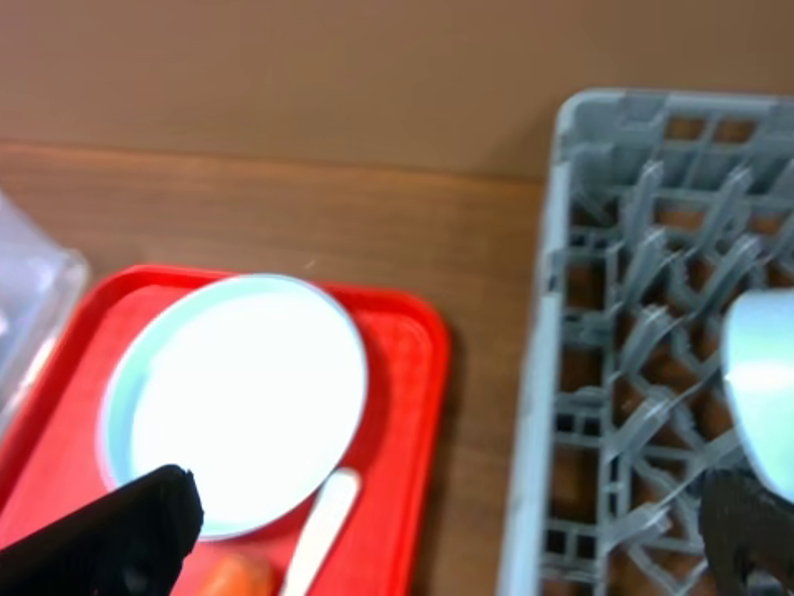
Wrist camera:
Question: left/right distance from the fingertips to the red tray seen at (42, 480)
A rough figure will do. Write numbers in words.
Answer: left by twenty-eight centimetres

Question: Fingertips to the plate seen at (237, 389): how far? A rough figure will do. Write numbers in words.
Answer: thirty-three centimetres

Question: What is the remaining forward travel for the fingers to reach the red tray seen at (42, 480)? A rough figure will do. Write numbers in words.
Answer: twenty-one centimetres

